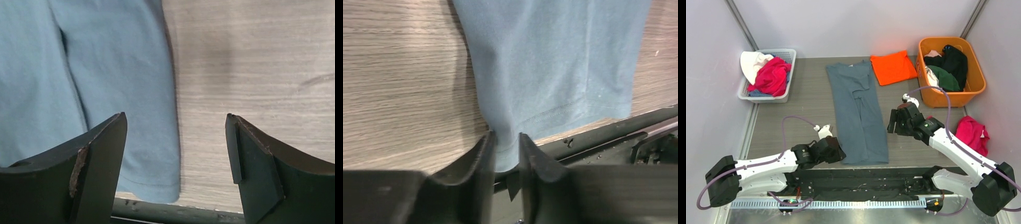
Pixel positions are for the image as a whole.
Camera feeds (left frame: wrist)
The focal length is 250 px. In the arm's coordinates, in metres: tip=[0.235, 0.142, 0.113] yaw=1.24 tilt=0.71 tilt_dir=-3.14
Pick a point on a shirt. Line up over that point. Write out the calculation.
Shirt: at (104, 35)
Where the gripper would land: (204, 89)
Gap right in the image ~ -0.099 m
Gap up in the image ~ 0.051 m
Image right, in the arm's axes = (cos(yaw), sin(yaw)) = (cos(1.24), sin(1.24)) = (0.325, 0.946)
Image up, in the arm's axes = (-sin(yaw), cos(yaw)) = (-0.946, 0.325)
Move = gap right * image right + gap up * image up = -0.099 * (0.325, 0.946) + 0.051 * (-0.946, 0.325) = (-0.080, -0.077) m
Goal = tip + move = (0.235, 0.142) + (-0.080, -0.077) = (0.155, 0.065) m
Distance to move = sqrt((-0.080)**2 + (-0.077)**2) = 0.111 m
Already lined up (within 0.02 m)? 0.111 >= 0.02, so no
